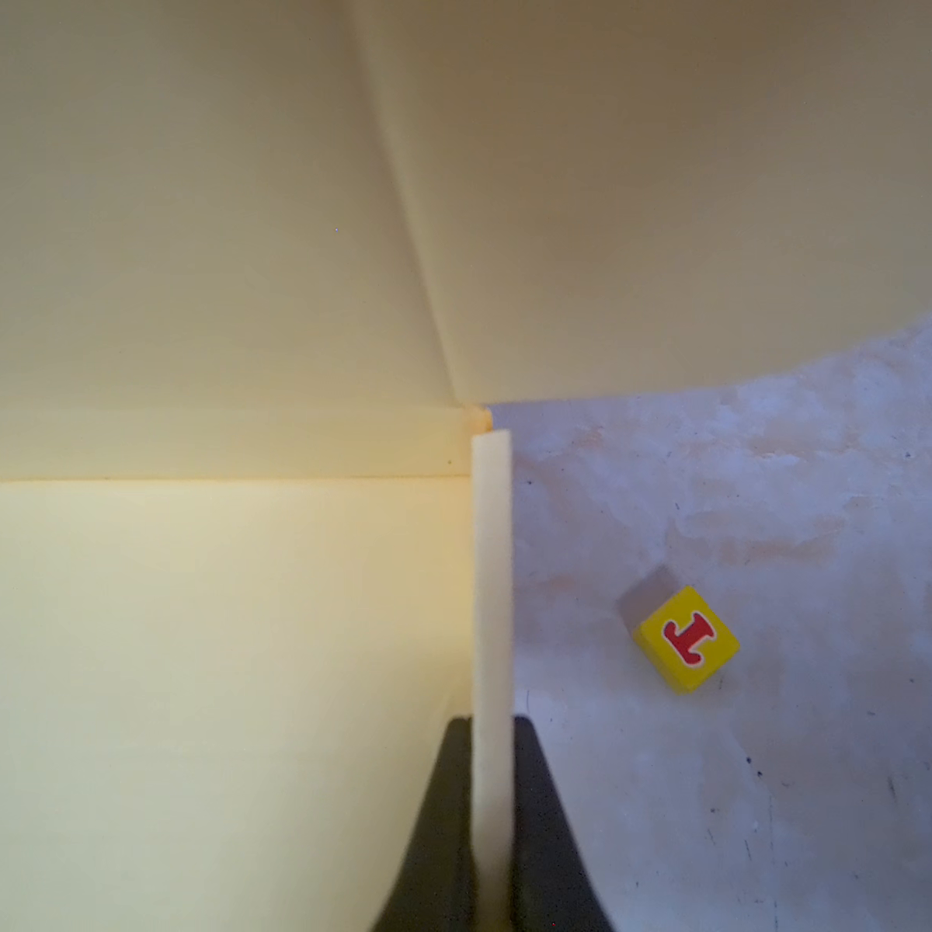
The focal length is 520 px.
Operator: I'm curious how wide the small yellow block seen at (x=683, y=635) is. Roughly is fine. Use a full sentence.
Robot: Width-wise, the small yellow block seen at (x=683, y=635) comes in at 32 millimetres.
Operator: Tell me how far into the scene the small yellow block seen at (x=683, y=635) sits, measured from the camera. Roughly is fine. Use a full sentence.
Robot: The estimated depth of the small yellow block seen at (x=683, y=635) from the camera is 213 millimetres.
